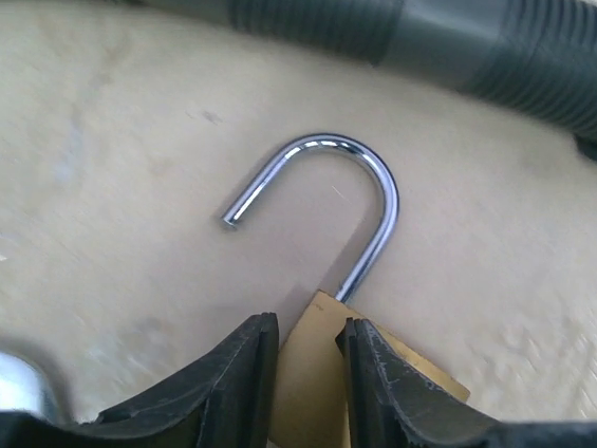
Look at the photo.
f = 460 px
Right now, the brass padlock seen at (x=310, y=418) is 2.9 cm from the gripper tips.
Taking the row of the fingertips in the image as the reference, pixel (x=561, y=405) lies below it.
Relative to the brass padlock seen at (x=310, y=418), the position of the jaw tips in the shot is higher.
